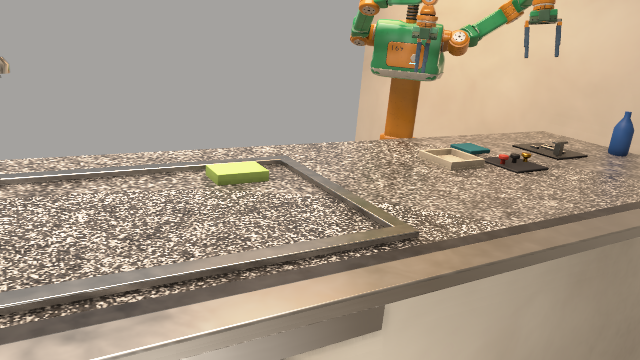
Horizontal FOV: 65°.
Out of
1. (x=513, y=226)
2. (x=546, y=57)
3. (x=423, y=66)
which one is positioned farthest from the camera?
(x=546, y=57)

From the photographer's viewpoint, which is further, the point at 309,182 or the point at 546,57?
the point at 546,57

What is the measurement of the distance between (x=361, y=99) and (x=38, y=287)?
2879 mm

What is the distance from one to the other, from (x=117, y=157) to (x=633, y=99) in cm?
180.7

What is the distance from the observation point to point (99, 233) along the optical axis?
0.796m

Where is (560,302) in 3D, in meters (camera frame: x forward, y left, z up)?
(1.301, -0.625, -0.318)

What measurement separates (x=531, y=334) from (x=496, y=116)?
1373 millimetres

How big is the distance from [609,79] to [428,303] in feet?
4.726

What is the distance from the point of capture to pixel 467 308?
1096 mm

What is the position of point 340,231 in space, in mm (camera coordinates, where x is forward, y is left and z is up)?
(886, -36, -91)

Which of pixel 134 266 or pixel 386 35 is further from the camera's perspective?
pixel 386 35

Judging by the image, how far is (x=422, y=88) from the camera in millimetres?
2833

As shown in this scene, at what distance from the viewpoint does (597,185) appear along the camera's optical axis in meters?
1.329

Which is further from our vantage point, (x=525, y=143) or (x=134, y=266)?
(x=525, y=143)

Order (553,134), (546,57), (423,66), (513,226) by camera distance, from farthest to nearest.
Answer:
(546,57)
(553,134)
(423,66)
(513,226)

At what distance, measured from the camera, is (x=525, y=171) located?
138.8 centimetres

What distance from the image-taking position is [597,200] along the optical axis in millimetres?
1198

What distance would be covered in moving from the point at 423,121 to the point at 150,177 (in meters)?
2.035

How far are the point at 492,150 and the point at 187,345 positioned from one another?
1.346 m

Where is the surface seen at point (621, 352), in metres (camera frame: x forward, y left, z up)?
(1.602, -0.965, -0.552)

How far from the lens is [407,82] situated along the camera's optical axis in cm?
204.3

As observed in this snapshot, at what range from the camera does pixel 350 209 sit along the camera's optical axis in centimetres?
99.7

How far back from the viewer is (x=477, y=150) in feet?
5.102
